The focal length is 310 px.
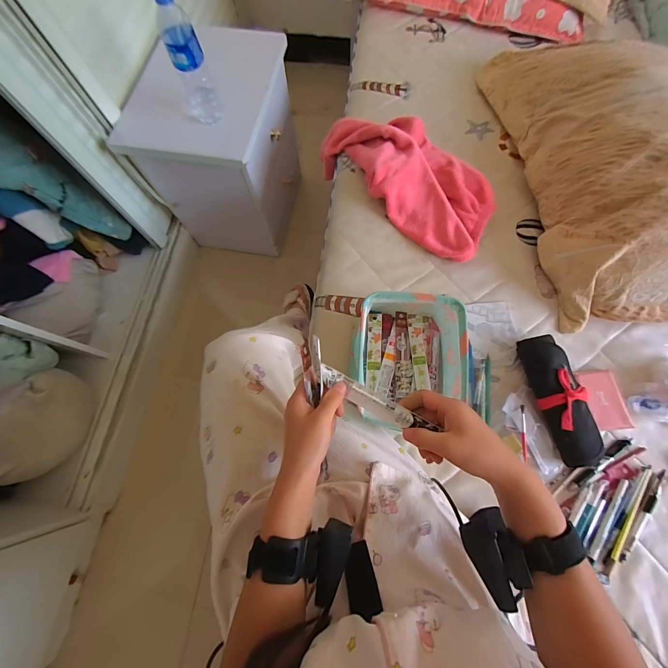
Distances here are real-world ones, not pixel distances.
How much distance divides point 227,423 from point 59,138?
0.766 metres

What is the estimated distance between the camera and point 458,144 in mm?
745

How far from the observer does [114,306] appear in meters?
1.018

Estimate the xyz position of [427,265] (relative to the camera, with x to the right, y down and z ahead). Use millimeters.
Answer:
(193, -142, 652)

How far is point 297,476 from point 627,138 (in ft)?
2.580

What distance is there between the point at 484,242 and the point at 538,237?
102 millimetres

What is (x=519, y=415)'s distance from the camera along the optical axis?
523 mm

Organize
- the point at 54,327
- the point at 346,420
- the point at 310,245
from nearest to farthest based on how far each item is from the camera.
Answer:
the point at 346,420 < the point at 54,327 < the point at 310,245

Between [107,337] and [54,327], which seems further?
[107,337]

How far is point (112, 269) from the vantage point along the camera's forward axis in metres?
1.020

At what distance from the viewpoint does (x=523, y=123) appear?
71.5cm

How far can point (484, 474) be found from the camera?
0.291 meters

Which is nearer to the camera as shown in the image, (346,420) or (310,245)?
(346,420)

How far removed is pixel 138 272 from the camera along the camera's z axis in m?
1.098

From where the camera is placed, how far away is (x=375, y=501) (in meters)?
0.386

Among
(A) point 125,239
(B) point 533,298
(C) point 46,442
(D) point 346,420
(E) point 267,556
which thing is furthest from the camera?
(A) point 125,239

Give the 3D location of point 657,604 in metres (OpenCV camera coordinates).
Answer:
(0.475, 0.398, 0.462)

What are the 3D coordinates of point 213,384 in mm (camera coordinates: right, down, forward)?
(-157, 66, 411)

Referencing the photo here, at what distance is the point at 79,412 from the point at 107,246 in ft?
1.663

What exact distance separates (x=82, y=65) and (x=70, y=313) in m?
0.595

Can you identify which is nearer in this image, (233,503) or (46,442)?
(233,503)

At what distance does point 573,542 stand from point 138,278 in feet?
4.176

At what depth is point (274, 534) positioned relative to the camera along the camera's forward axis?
0.298 m
